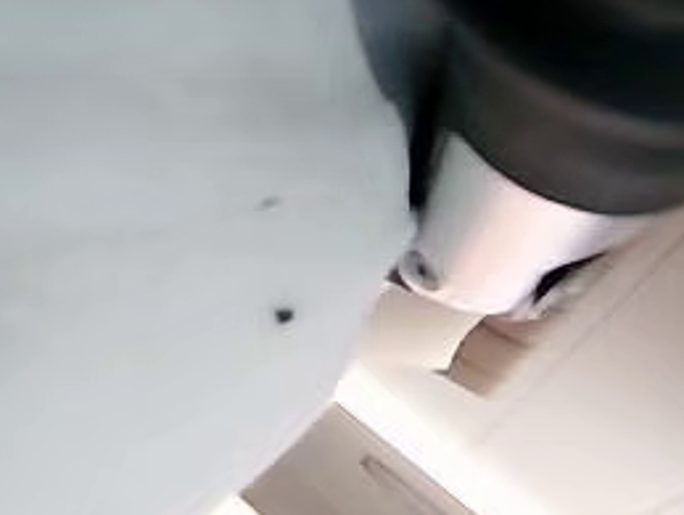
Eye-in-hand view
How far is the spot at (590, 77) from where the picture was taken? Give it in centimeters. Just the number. 8.2
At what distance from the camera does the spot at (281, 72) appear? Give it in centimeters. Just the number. 9.5
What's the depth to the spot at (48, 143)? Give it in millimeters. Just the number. 85
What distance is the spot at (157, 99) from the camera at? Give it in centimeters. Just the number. 9.6
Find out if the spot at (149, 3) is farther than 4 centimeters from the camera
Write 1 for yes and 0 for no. 1
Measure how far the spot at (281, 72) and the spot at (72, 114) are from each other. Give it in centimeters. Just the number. 2.5
